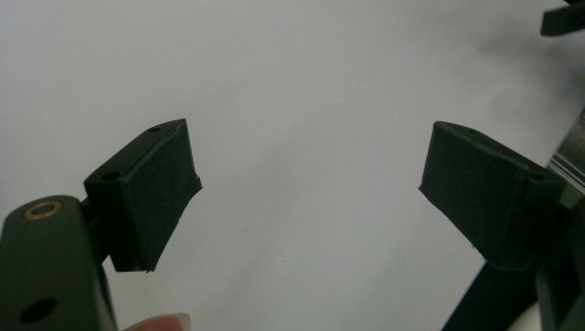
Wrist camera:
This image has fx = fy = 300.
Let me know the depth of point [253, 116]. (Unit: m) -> 0.229 m
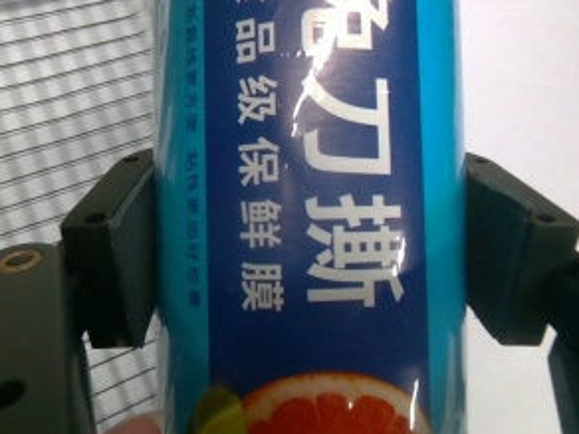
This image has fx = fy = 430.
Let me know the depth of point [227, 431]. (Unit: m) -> 0.071 m
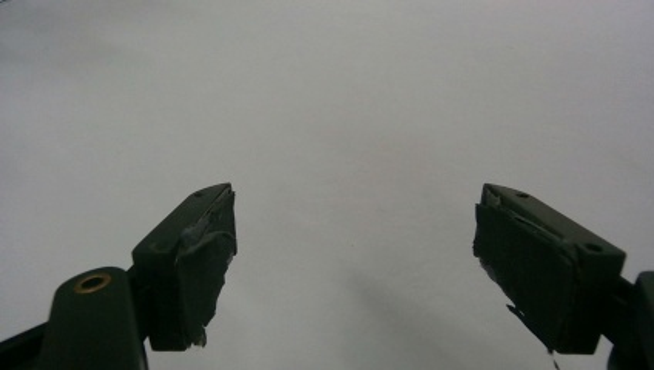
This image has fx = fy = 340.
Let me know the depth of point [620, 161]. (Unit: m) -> 0.179 m
